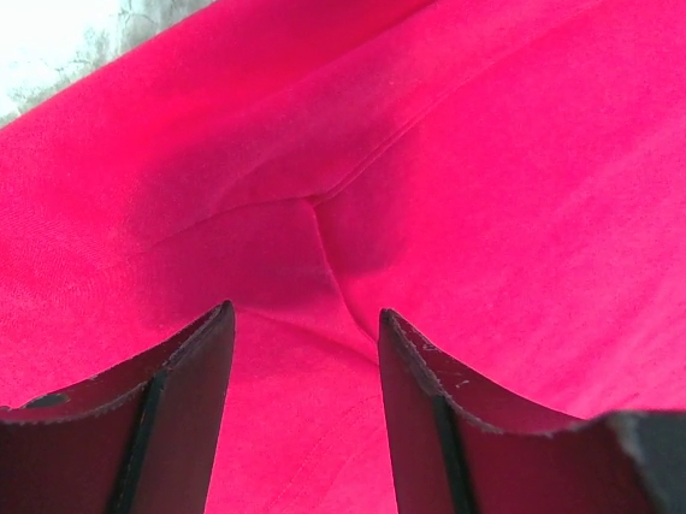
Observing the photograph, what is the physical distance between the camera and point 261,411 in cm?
18.5

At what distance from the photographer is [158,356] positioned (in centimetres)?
9.8

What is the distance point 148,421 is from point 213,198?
7.7cm

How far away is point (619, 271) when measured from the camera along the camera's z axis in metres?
0.223

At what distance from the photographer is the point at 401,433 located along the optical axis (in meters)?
0.108

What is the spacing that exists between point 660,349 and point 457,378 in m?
0.233

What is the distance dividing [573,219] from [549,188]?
0.022 metres

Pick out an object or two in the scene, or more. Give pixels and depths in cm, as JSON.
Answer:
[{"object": "red t-shirt", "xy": [483, 151], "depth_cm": 16.9}]

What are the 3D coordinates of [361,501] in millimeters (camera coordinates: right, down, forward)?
(9, 124, 236)

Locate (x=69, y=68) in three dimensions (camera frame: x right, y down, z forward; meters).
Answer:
(-0.071, -0.049, 0.119)

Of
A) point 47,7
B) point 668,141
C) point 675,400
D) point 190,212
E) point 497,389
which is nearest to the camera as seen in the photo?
point 497,389

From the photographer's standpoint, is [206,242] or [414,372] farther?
[206,242]

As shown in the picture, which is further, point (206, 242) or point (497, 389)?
point (206, 242)

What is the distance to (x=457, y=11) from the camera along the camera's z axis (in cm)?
14.0

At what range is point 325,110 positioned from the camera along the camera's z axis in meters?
0.139

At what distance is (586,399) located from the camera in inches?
10.31

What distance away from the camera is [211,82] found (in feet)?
0.418

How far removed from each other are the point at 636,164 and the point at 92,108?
200 millimetres
